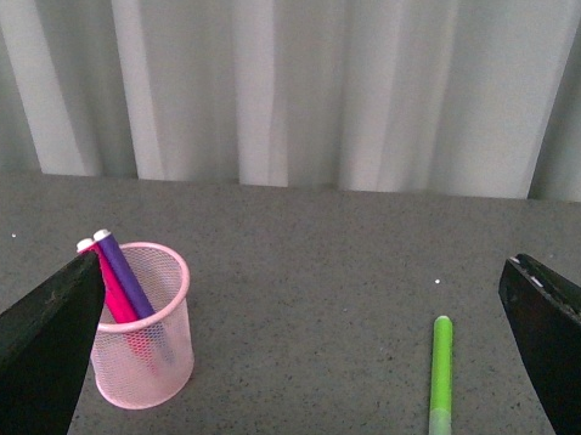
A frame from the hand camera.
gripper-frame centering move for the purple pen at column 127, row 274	left: 10.5 centimetres; down: 19.0 centimetres
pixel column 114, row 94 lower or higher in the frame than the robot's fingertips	higher
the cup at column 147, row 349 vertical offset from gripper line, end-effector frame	down: 21.6 centimetres
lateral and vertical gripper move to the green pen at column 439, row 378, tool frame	right: 13.7 centimetres; down: 27.0 centimetres
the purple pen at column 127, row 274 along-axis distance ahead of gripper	19.8 centimetres
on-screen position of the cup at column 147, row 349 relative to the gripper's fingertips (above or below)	below
